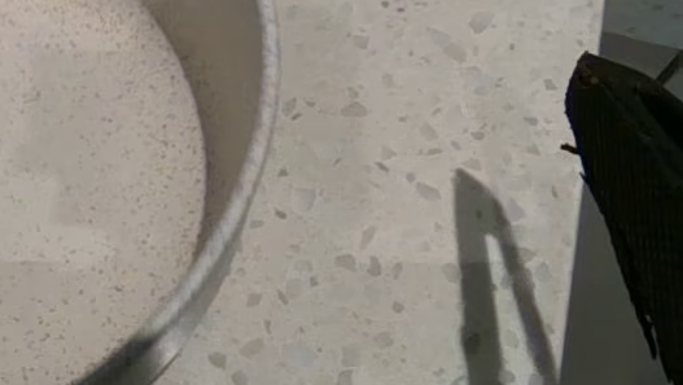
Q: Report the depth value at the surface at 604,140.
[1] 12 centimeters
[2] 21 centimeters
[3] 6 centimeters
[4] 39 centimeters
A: [1]
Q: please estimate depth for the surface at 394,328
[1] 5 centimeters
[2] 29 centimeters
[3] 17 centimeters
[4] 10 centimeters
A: [3]
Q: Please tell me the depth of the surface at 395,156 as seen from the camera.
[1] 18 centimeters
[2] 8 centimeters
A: [1]
